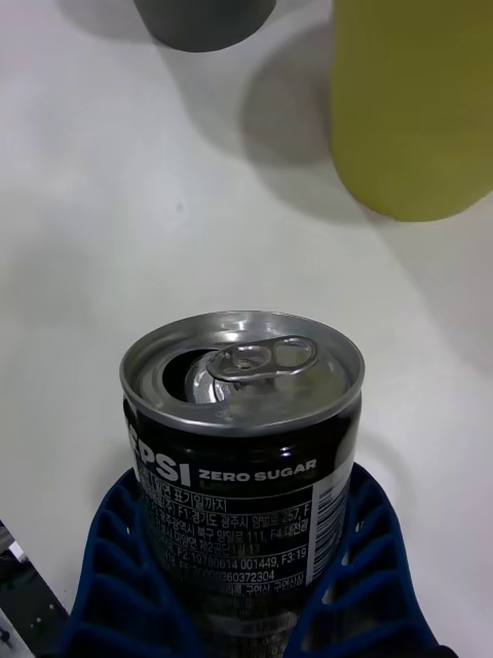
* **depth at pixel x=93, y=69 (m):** 0.428
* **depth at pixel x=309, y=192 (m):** 0.371
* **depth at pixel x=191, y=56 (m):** 0.416
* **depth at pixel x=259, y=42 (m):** 0.409
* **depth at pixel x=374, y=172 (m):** 0.313
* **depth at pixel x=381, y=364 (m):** 0.335
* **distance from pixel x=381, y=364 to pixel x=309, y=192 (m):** 0.168
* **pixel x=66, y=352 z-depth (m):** 0.369
